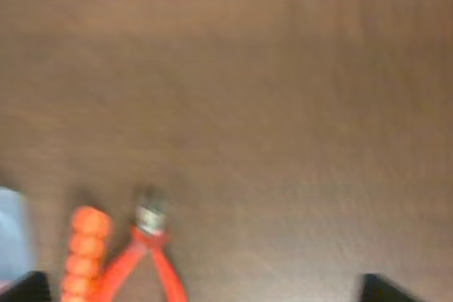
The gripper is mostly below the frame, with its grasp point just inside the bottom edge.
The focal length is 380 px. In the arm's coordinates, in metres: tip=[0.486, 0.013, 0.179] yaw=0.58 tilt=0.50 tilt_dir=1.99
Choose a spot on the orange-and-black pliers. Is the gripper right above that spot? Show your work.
Orange-and-black pliers: pixel (150, 234)
Where the gripper would land: (179, 216)
Offset right in the picture ≈ -0.022 m
Offset up in the picture ≈ -0.013 m
Picture right, in the arm's axes = (cos(yaw), sin(yaw)) = (cos(0.58), sin(0.58)) = (0.836, 0.548)
Picture up, in the arm's axes = (-sin(yaw), cos(yaw)) = (-0.548, 0.836)
Move = offset right × picture right + offset up × picture up = -0.022 × (0.836, 0.548) + (-0.013) × (-0.548, 0.836) = (-0.011, -0.023) m
Target = tip + move = (0.486, 0.013) + (-0.011, -0.023) = (0.475, -0.010) m
Length of the move = √((-0.011)² + (-0.023)²) = 0.025 m
Lined up (within 0.02 m)? 0.025 ≥ 0.02, so no
